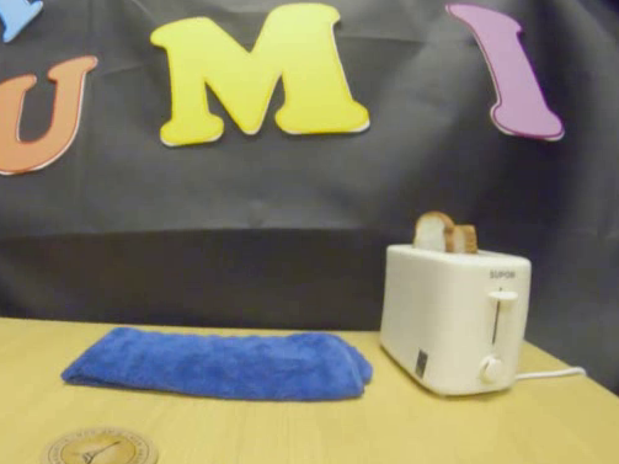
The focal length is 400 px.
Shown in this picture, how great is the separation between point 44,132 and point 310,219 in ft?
1.878

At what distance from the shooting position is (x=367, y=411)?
35.3cm

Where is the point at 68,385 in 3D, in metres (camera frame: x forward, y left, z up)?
(0.336, 0.251, -0.187)

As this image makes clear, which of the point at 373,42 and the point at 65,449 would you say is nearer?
the point at 65,449

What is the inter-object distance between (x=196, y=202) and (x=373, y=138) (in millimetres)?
313

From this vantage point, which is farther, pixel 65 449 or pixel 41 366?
pixel 41 366

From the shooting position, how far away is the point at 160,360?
420 millimetres

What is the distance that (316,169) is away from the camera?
0.623m

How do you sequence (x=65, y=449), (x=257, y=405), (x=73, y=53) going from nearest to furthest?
(x=65, y=449)
(x=257, y=405)
(x=73, y=53)

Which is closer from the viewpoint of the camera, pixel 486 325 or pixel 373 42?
pixel 486 325

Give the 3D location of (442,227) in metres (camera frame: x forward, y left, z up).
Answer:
(0.489, -0.172, 0.014)

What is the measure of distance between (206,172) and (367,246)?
0.944 ft

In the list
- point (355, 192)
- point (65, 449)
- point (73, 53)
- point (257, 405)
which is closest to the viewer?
point (65, 449)

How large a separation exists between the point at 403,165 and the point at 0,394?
0.643 meters

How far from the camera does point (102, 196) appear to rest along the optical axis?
64.0 cm

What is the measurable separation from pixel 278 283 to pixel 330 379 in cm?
24.4

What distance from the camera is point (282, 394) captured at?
1.218 feet

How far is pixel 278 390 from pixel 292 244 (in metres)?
0.284

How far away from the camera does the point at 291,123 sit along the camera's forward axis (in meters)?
0.636

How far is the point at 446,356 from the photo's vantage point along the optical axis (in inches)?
15.13

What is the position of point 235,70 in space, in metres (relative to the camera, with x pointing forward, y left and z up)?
(0.655, 0.101, 0.329)

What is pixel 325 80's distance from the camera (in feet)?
2.090

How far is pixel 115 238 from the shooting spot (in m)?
0.624
